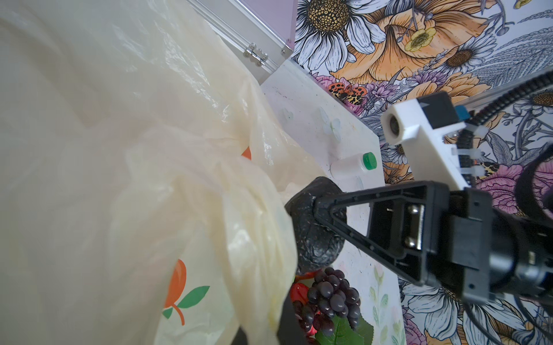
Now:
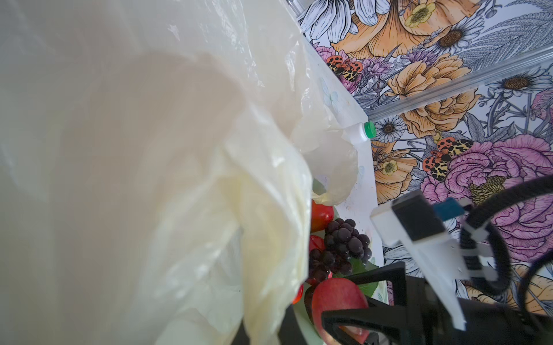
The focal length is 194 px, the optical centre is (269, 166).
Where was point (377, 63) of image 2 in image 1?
[381, 86]
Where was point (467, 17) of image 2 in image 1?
[474, 37]
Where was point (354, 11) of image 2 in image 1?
[349, 43]
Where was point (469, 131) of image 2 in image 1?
[494, 153]
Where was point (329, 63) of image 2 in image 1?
[331, 90]
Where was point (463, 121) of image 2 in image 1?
[486, 141]
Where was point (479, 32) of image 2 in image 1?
[492, 49]
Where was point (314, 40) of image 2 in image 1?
[313, 71]
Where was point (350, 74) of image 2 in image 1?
[354, 98]
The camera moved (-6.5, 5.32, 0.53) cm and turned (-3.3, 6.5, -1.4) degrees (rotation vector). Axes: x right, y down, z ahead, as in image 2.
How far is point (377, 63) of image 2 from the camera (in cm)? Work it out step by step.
Match in image 1: (381, 86)
Lens distortion: small, but non-square pixels can throw off triangulation
Depth by eye ≈ 66.6 cm
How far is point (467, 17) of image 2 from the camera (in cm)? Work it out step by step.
Match in image 1: (474, 37)
Lens distortion: small, but non-square pixels can throw off triangulation
Depth by eye ≈ 52.1 cm
